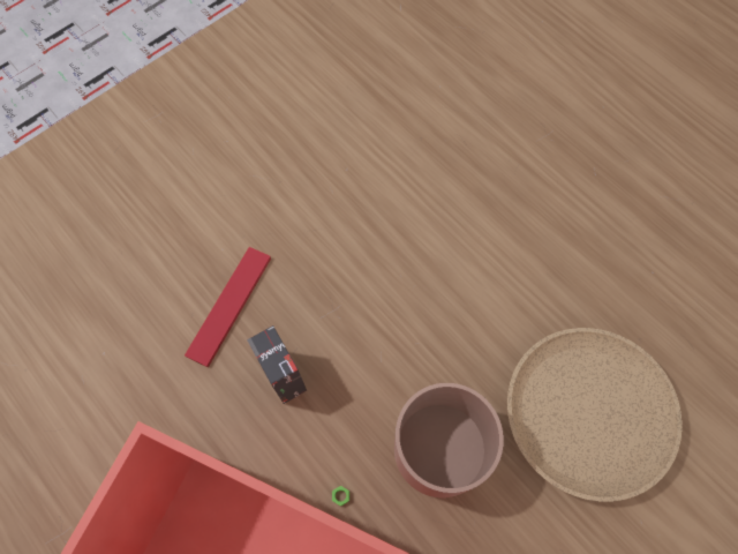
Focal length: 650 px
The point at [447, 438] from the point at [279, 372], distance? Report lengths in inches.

Roughly 6 in.

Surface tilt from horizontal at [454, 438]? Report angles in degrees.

Roughly 0 deg.

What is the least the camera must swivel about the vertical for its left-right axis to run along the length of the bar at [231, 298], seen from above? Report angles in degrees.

Roughly 65 deg.

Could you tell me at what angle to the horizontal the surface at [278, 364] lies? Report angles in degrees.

Roughly 0 deg.

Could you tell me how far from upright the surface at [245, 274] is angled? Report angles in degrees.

Roughly 90 deg.

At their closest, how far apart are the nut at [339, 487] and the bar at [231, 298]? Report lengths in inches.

Roughly 6 in.

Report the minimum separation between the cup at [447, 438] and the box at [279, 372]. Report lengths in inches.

Roughly 3 in.

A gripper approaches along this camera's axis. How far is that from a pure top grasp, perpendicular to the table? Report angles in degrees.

Roughly 22 deg.

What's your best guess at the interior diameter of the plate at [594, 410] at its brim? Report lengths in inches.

Roughly 5 in.

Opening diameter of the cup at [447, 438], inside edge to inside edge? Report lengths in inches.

Roughly 3 in.

